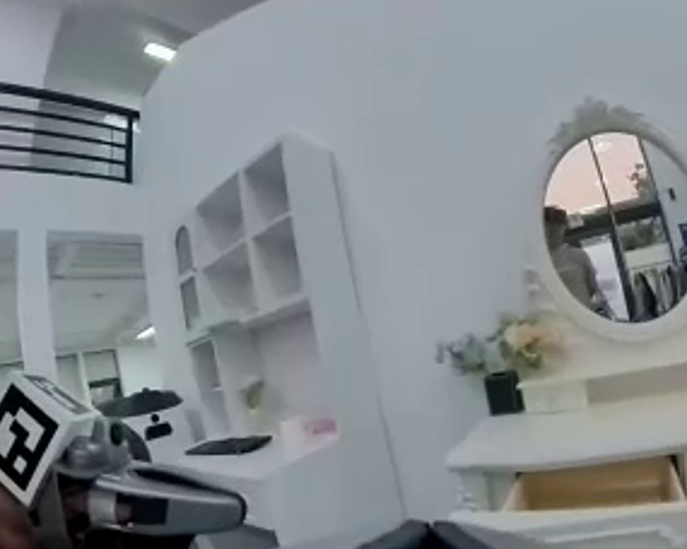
Based on this photo, what's the distance between the surface at (256, 429) and the surface at (372, 107) in m? Answer in a sentence.
The vector from the surface at (256, 429) to the surface at (372, 107) has a length of 1.50 meters.
what depth is the surface at (372, 107) at
I need it in m. Answer in a sentence.
Along the camera's viewing axis, the surface at (372, 107) is 1.46 meters out.
Give me the range from the camera to the surface at (119, 533). I need it in m. Answer in a sentence.
The camera is separated from the surface at (119, 533) by 0.21 meters.
Tell me the distance between the surface at (324, 511) and the surface at (290, 398). I need it in m. Answer in a sentence.
A straight line from the surface at (324, 511) to the surface at (290, 398) would be 0.67 meters long.
Find the difference in distance from the camera, the surface at (365, 350) versus the surface at (324, 511). I need it in m. Answer in a sentence.
The depth gap between the surface at (324, 511) and the farther surface at (365, 350) is 0.37 meters.
